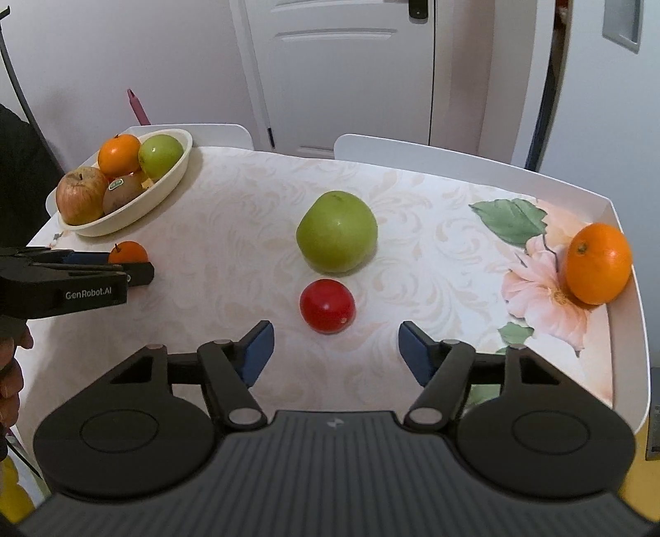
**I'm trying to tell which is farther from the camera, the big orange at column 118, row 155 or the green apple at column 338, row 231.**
big orange

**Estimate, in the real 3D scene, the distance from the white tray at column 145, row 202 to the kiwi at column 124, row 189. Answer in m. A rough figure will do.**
0.03

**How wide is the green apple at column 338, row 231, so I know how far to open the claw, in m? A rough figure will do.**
0.05

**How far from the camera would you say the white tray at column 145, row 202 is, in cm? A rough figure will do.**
26

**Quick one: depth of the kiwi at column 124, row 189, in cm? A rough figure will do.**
26

